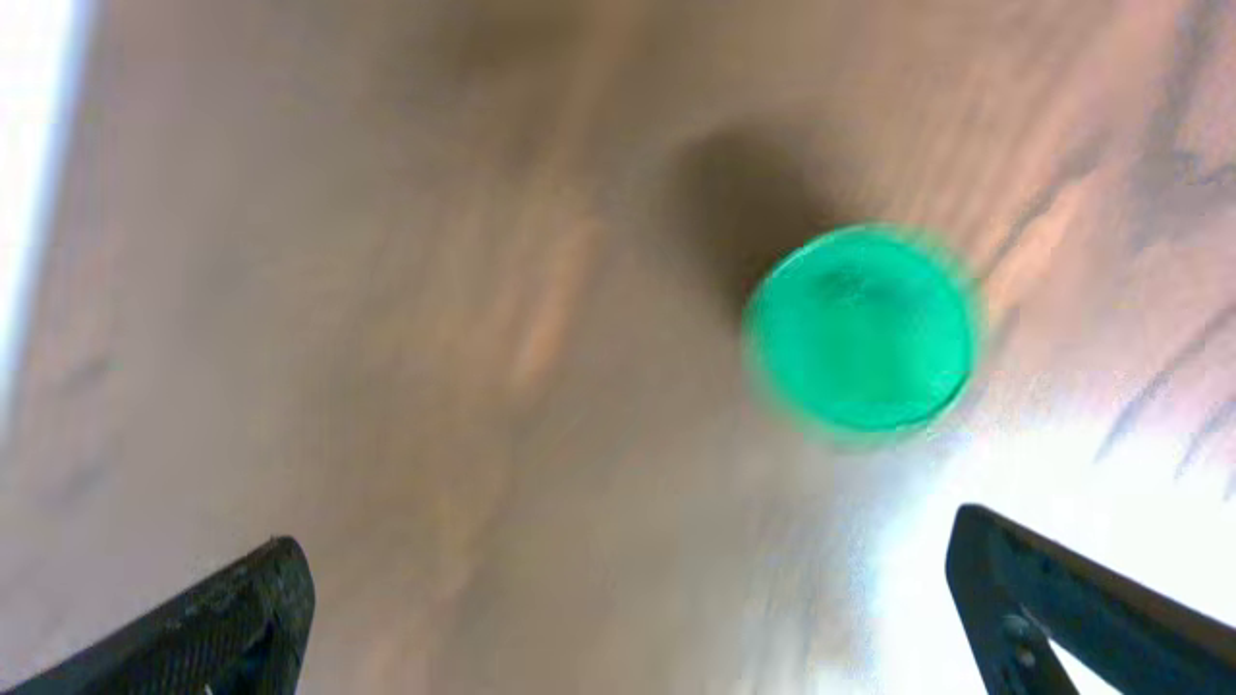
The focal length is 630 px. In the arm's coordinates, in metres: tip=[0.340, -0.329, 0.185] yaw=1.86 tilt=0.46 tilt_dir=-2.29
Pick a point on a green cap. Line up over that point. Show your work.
Green cap: pixel (885, 280)
Where the gripper would land: (726, 402)
Error right in the image ≈ 0.050 m
Error up in the image ≈ 0.049 m
Image right, in the arm's axes = (cos(yaw), sin(yaw)) = (cos(1.86), sin(1.86)) = (-0.285, 0.958)
Image up, in the arm's axes = (-sin(yaw), cos(yaw)) = (-0.958, -0.285)
Move = error right × image right + error up × image up = 0.050 × (-0.285, 0.958) + 0.049 × (-0.958, -0.285) = (-0.061, 0.034) m
Target = tip + move = (0.340, -0.329) + (-0.061, 0.034) = (0.279, -0.295) m
Distance to move = √((-0.061)² + 0.034²) = 0.070 m
Lined up before moving (within 0.02 m)? 0.070 ≥ 0.02, so no
